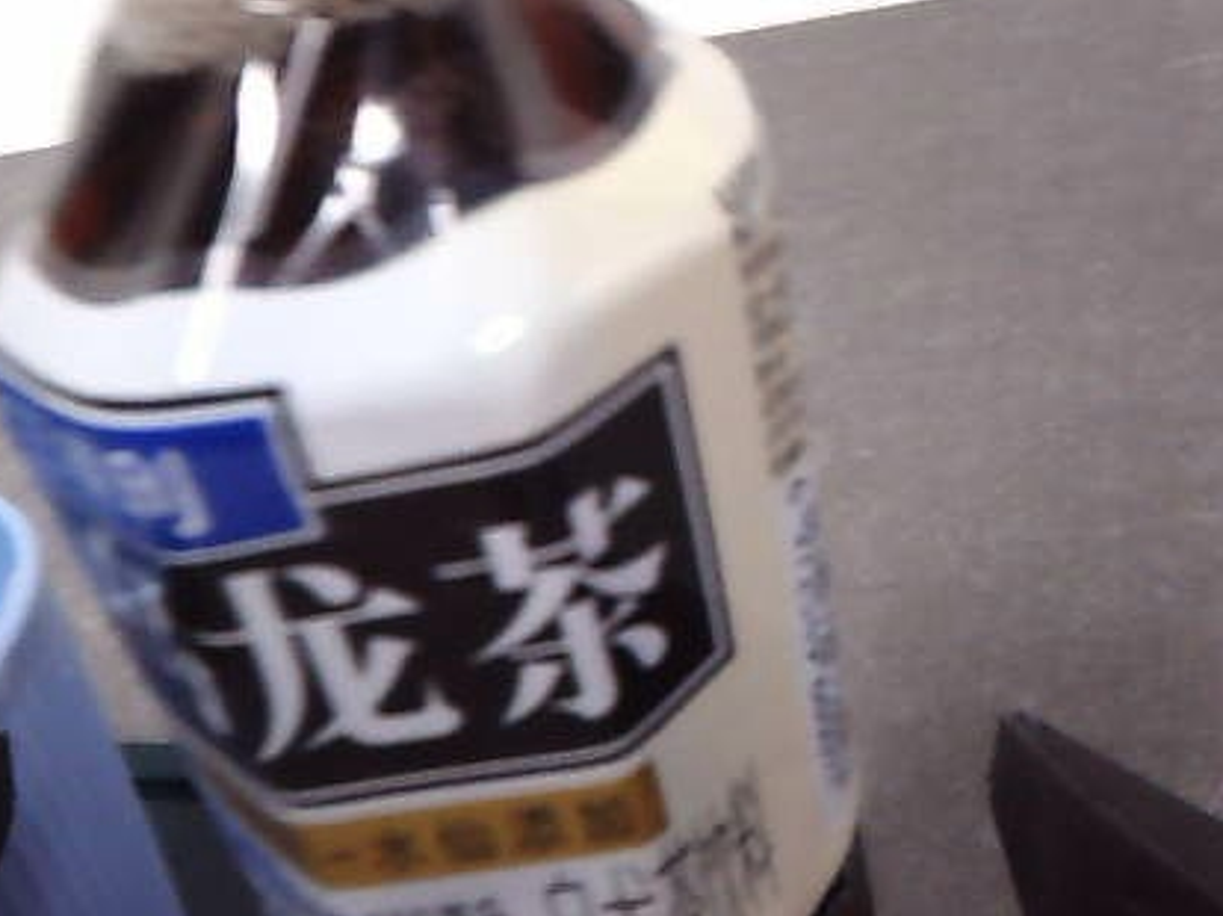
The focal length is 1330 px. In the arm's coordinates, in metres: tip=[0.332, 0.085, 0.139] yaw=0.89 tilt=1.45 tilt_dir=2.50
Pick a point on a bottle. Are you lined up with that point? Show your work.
Bottle: at (444, 539)
Spot straight below the gripper: (509, 761)
Error right in the picture ≈ 0.007 m (as if seen from straight overhead; perspective puts the point's pixel left of the landing spot)
Error up in the picture ≈ -0.023 m (as if seen from straight overhead; perspective puts the point's pixel above the landing spot)
Picture right, in the arm's axes = (cos(yaw), sin(yaw)) = (cos(0.89), sin(0.89)) = (0.629, 0.777)
Picture up, in the arm's axes = (-sin(yaw), cos(yaw)) = (-0.777, 0.629)
Move = error right × picture right + error up × picture up = 0.007 × (0.629, 0.777) + (-0.023) × (-0.777, 0.629) = (0.022, -0.009) m
New position = tip + move = (0.332, 0.085) + (0.022, -0.009) = (0.354, 0.076) m
Length of the move = √(0.022² + (-0.009)²) = 0.024 m
Lined up (within 0.02 m)? 0.024 ≥ 0.02, so no
